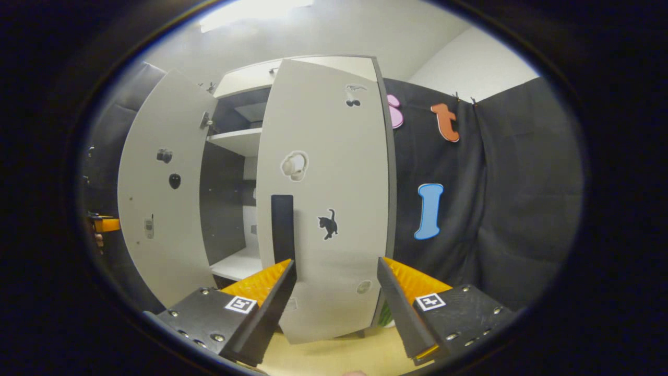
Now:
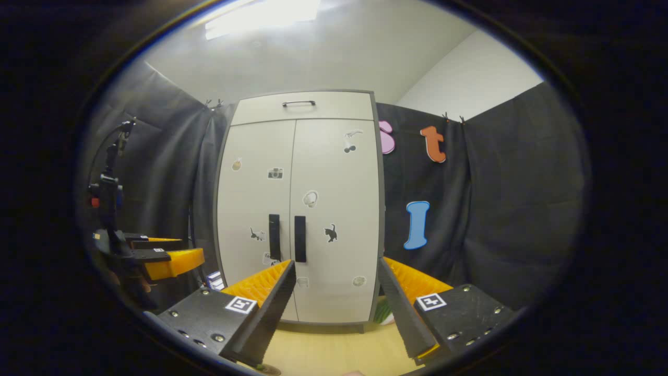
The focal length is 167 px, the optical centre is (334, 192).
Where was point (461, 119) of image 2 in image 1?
[472, 100]
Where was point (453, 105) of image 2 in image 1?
[464, 85]
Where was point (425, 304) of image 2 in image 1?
on the gripper
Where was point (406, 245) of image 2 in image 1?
[416, 235]
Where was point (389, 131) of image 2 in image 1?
[396, 105]
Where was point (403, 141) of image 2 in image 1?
[412, 116]
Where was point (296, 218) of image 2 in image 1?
[275, 198]
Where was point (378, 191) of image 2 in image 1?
[388, 164]
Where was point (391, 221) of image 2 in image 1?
[401, 206]
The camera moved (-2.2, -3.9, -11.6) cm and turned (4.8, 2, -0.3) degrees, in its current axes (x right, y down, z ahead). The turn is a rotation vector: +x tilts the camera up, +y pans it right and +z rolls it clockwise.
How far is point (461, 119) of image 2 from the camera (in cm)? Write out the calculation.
Same point in image 1: (472, 100)
Lens distortion: too large to triangulate
Estimated depth ~ 94.5 cm
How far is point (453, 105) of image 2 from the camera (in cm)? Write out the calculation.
Same point in image 1: (464, 85)
Lens distortion: too large to triangulate
Estimated depth ~ 104.4 cm
